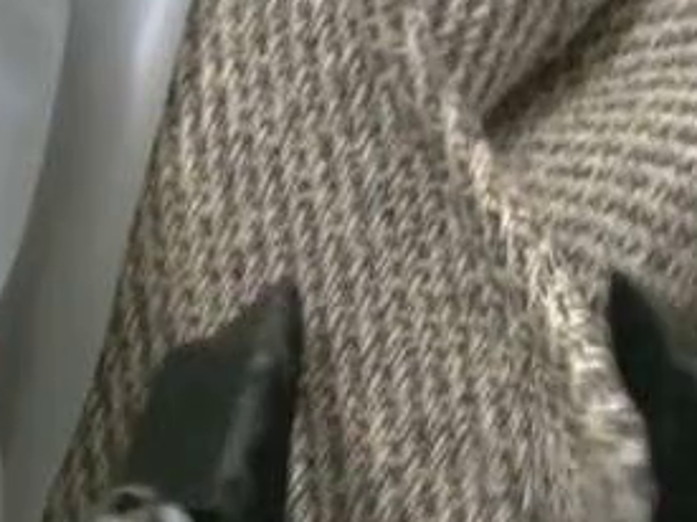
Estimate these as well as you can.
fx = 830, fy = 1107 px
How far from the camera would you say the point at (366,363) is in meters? 0.151
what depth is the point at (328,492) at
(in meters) 0.148
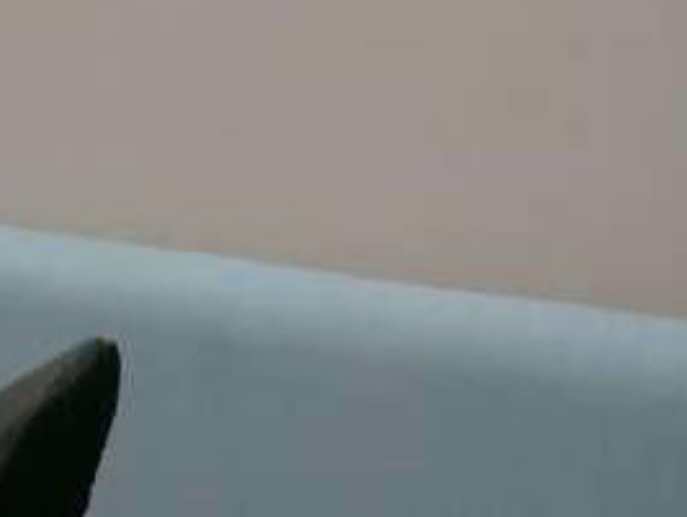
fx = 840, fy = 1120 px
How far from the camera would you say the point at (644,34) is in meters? 0.448
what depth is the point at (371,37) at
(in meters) 0.506
